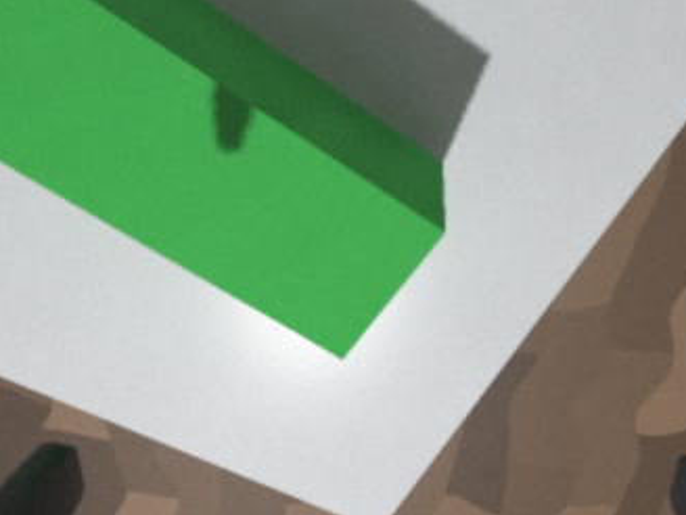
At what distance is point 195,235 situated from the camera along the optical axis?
16.2 cm

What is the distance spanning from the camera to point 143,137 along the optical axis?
0.151 metres

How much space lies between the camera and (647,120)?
18.4 cm

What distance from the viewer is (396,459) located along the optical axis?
261 mm

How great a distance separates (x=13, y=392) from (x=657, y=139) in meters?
0.266

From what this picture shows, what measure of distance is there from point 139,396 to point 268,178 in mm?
149

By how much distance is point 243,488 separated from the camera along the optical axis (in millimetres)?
280

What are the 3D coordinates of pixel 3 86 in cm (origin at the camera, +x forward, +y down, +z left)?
(15.0, -4.0, 7.9)

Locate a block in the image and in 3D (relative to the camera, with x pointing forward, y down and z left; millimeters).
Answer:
(195,139), at (150, -28, 35)

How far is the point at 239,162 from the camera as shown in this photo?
0.151 metres

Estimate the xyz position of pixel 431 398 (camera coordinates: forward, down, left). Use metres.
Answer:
(0.244, 0.056, -0.035)

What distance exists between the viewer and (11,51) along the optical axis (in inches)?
5.74

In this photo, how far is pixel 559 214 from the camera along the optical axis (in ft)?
0.662

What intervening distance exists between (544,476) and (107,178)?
8.09 inches

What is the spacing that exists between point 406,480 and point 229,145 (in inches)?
6.98
